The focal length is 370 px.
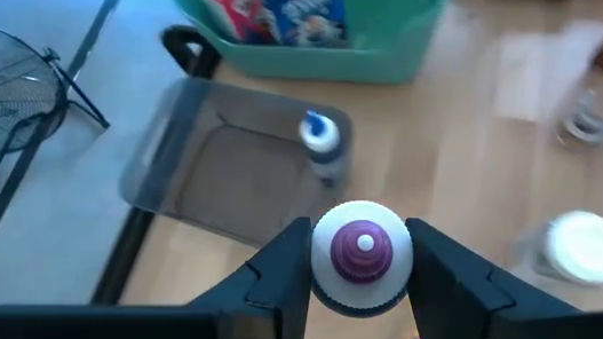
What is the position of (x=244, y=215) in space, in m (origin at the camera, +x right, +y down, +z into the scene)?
(-0.061, 0.049, 0.400)

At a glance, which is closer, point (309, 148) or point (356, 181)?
point (309, 148)

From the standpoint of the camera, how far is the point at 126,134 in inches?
60.04

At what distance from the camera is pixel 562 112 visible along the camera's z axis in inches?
14.51

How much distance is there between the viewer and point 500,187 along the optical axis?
1.165 feet

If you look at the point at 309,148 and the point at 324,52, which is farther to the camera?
the point at 324,52

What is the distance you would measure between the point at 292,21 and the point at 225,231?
0.228 meters

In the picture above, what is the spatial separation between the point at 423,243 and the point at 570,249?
0.680 feet

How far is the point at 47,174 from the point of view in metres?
1.533

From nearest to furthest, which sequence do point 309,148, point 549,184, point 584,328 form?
point 584,328, point 309,148, point 549,184

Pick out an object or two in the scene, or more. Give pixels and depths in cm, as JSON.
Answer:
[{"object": "purple-capped bottle", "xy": [363, 257], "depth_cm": 8.8}]

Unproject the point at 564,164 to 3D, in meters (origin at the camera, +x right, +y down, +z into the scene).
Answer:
(0.260, -0.005, 0.349)

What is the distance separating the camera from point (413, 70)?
400 millimetres

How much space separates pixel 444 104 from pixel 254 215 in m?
0.239

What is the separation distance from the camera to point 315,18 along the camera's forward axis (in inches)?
15.14

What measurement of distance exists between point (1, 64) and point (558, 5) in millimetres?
1617

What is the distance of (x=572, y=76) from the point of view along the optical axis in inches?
14.98

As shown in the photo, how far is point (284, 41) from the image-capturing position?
0.398 metres
